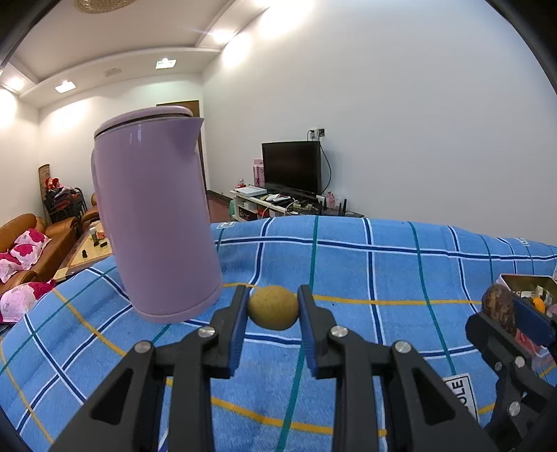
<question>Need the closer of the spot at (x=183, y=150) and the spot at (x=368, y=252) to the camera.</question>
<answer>spot at (x=183, y=150)</answer>
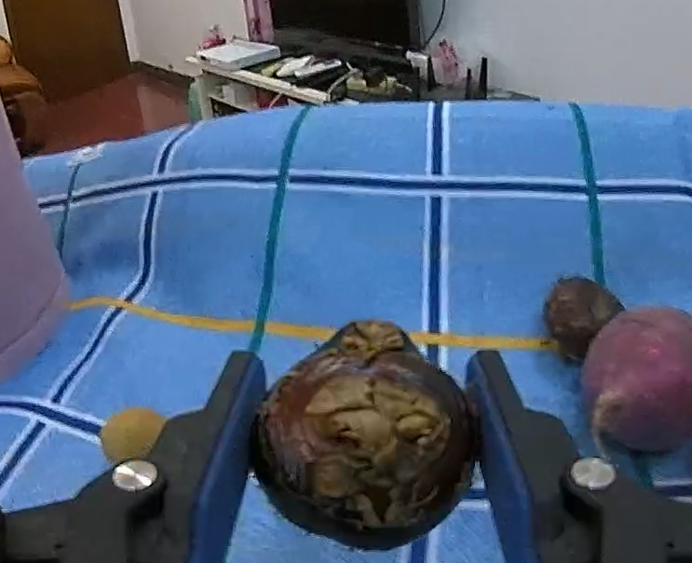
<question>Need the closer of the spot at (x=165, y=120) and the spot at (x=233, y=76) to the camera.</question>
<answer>spot at (x=233, y=76)</answer>
